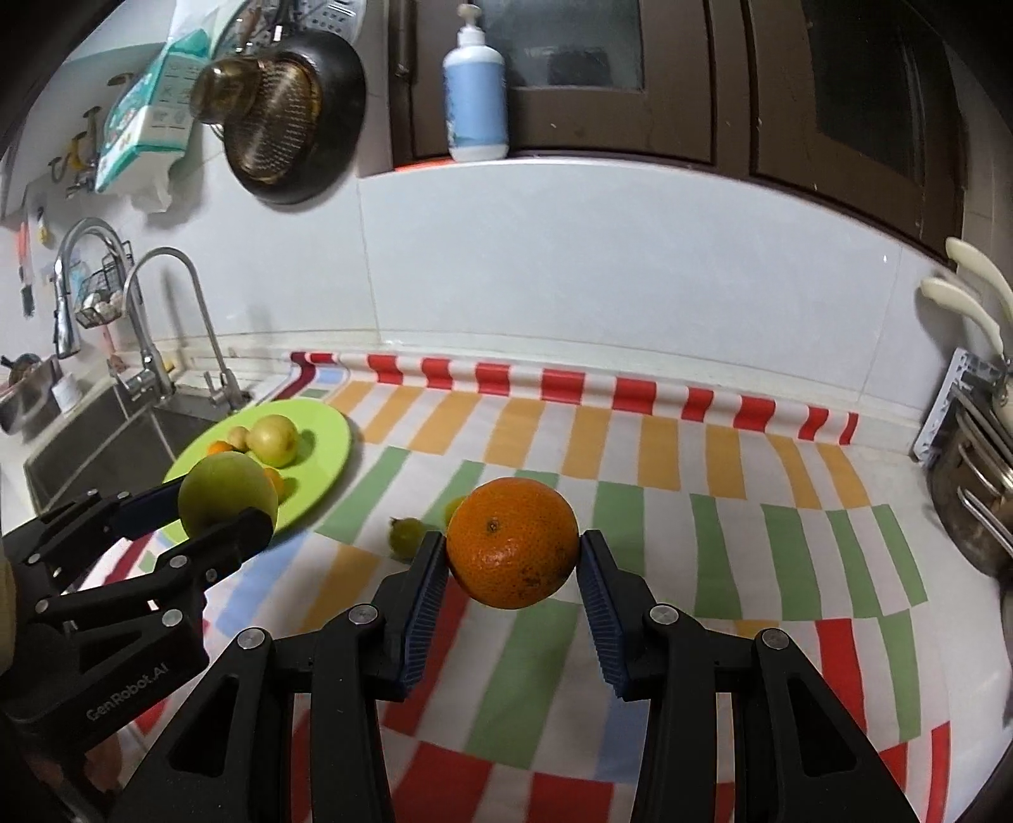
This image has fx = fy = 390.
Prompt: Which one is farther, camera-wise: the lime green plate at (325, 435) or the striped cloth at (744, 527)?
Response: lime green plate

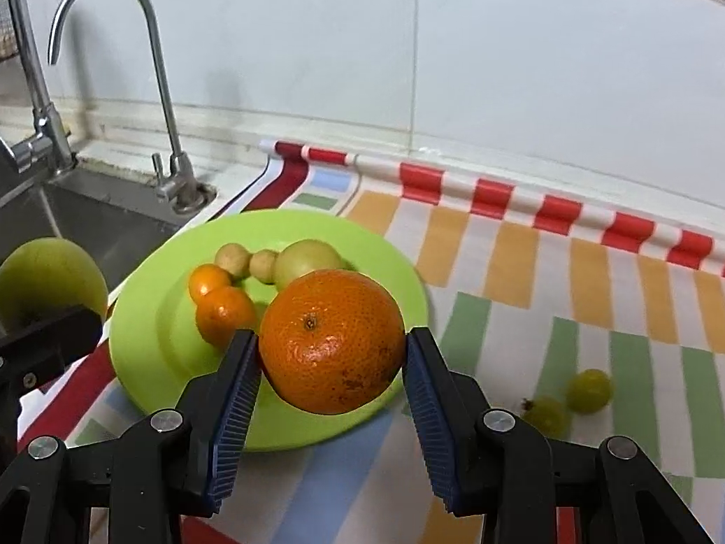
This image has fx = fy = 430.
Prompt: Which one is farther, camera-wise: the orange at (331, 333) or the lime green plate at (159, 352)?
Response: lime green plate

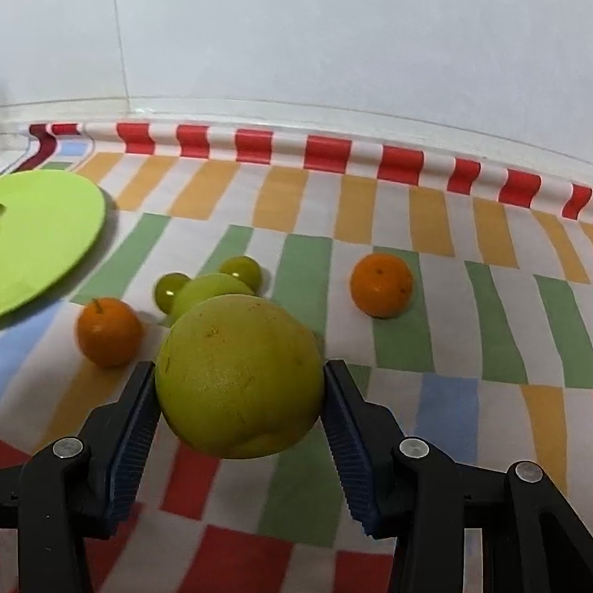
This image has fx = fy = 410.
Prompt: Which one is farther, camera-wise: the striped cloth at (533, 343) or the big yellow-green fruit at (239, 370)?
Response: striped cloth

